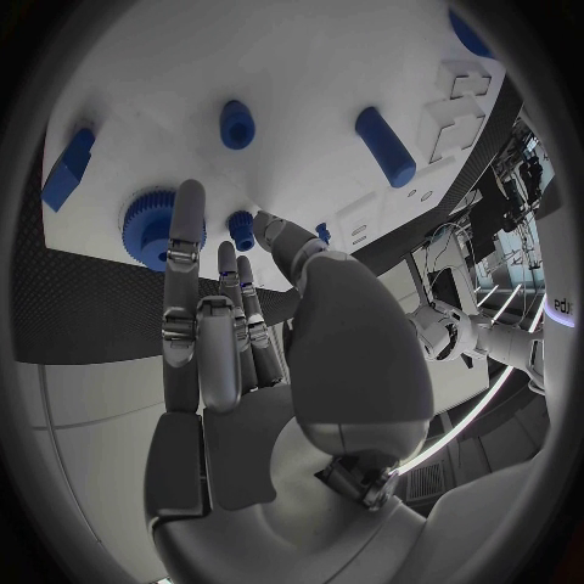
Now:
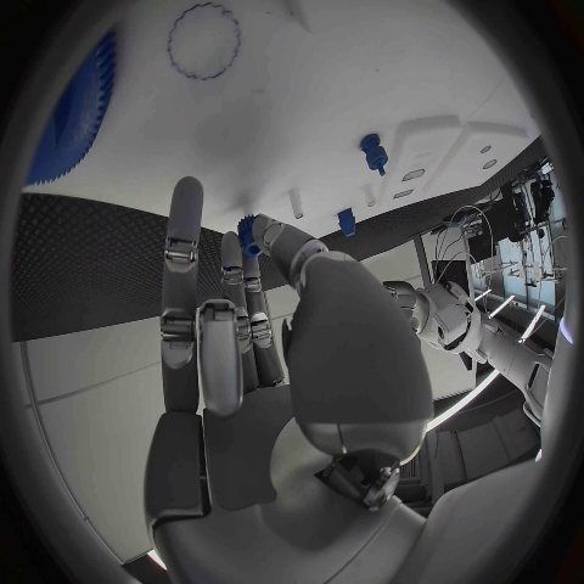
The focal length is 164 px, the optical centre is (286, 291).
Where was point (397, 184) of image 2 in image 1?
[352, 236]
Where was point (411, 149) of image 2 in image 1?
[350, 218]
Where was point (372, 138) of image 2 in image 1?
[320, 225]
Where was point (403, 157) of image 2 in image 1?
[347, 224]
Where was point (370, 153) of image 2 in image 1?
[319, 235]
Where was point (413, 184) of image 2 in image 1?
[366, 231]
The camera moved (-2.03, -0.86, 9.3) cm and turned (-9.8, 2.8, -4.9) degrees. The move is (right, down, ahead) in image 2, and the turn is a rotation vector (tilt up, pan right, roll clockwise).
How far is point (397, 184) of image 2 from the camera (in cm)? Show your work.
Same point in image 1: (352, 236)
Lens distortion: too large to triangulate
Depth: about 14.1 cm
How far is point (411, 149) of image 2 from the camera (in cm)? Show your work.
Same point in image 1: (350, 218)
Lens distortion: too large to triangulate
Depth: about 9.0 cm
